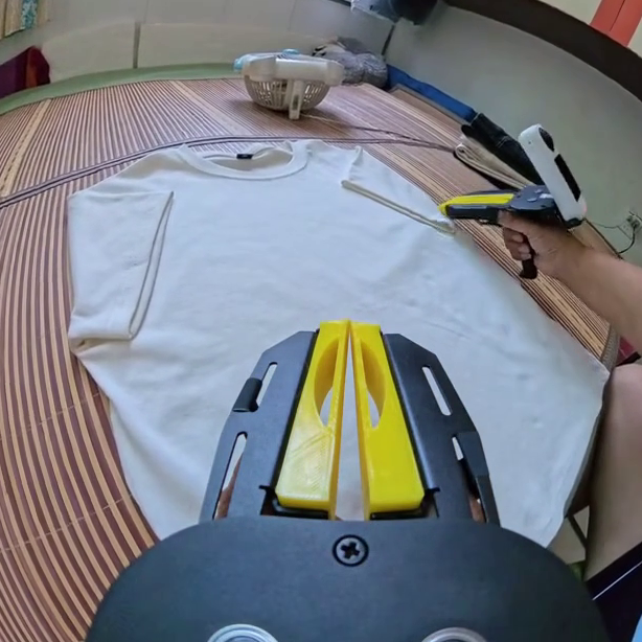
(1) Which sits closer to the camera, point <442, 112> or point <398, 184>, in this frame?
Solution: Looking at point <442, 112> and point <398, 184>, the camera sits closer to point <398, 184>.
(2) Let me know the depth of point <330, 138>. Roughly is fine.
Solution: The camera depth at point <330, 138> is 76 cm.
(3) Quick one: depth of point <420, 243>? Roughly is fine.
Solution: Looking through the camera, point <420, 243> is about 50 cm away.
